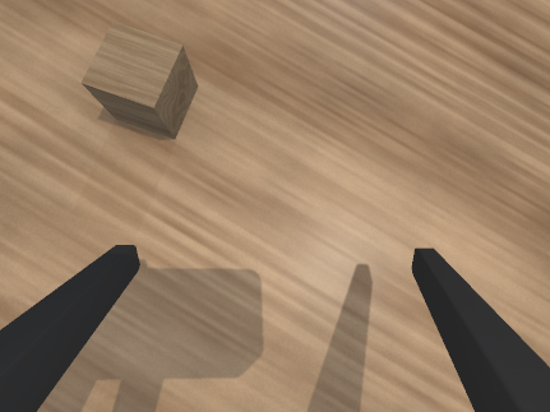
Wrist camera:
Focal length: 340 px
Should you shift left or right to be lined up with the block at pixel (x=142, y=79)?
left

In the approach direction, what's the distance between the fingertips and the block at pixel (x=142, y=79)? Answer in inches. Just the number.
1.7

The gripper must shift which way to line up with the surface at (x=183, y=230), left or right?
left

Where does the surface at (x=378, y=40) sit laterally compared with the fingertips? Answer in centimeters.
right by 4.8

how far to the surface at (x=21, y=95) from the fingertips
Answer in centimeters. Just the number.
14.5

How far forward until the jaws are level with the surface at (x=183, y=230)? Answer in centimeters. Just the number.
3.6

